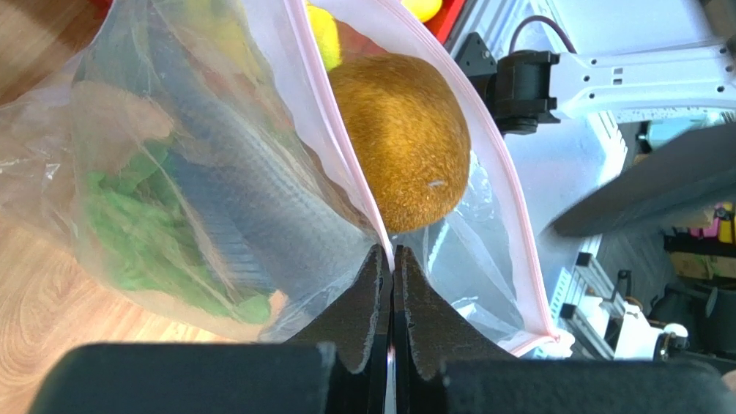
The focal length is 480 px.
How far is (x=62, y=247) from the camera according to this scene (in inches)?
13.52

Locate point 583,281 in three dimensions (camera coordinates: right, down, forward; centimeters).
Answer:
(42.2, 14.5, 90.7)

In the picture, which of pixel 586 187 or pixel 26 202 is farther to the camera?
pixel 586 187

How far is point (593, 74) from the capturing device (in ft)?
1.534

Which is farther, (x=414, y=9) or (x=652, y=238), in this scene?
(x=652, y=238)

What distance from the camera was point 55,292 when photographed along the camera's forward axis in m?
0.343

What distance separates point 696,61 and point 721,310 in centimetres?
331.3

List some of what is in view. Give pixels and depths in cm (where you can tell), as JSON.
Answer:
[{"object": "small orange-brown fruit", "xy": [398, 138], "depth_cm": 12.6}, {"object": "zipper", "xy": [318, 72]}, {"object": "lettuce", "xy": [140, 248]}]

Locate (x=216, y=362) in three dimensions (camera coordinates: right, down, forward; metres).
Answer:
(-0.010, 0.011, 0.034)

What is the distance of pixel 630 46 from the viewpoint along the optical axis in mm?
779

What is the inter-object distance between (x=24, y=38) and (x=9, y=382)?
0.746 ft

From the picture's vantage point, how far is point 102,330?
0.364 m

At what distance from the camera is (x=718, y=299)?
2994 mm

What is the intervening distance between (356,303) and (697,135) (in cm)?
12.0

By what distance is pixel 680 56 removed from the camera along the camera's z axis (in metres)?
0.424

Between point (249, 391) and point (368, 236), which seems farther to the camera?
point (368, 236)

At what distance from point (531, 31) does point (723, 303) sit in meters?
3.173

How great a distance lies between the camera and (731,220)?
130.53 inches
